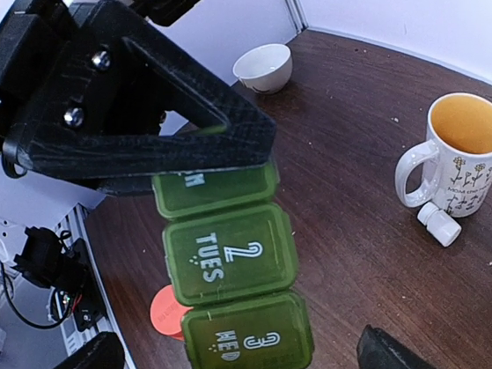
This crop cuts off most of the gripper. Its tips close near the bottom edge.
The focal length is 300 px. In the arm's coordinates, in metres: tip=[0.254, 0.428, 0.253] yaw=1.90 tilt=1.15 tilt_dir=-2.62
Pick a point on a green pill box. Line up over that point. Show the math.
Green pill box: at (258, 338)
Where the gripper would land: (240, 351)
Error right in the picture ~ 0.009 m
Error up in the picture ~ 0.003 m
Picture right, in the arm's axes = (cos(yaw), sin(yaw)) = (cos(1.90), sin(1.90)) = (-0.323, 0.946)
Picture up, in the arm's axes = (-sin(yaw), cos(yaw)) = (-0.946, -0.323)
Move = error right * picture right + error up * picture up = 0.009 * (-0.323, 0.946) + 0.003 * (-0.946, -0.323) = (-0.006, 0.008) m
Target = tip + move = (0.254, 0.428) + (-0.006, 0.008) = (0.248, 0.436) m
Distance to move = sqrt((-0.006)**2 + 0.008**2) = 0.010 m
Lined up to begin with (within 0.02 m)? 0.010 < 0.02, so yes
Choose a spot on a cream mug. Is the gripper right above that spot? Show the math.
Cream mug: at (461, 153)
Where the gripper would land: (240, 351)
Error right in the picture ~ 0.166 m
Error up in the picture ~ 0.141 m
Picture right, in the arm's axes = (cos(yaw), sin(yaw)) = (cos(1.90), sin(1.90)) = (-0.323, 0.946)
Picture up, in the arm's axes = (-sin(yaw), cos(yaw)) = (-0.946, -0.323)
Move = error right * picture right + error up * picture up = 0.166 * (-0.323, 0.946) + 0.141 * (-0.946, -0.323) = (-0.187, 0.111) m
Target = tip + move = (0.254, 0.428) + (-0.187, 0.111) = (0.067, 0.539) m
Distance to move = sqrt((-0.187)**2 + 0.111**2) = 0.217 m
Lined up (within 0.02 m)? 0.217 >= 0.02, so no
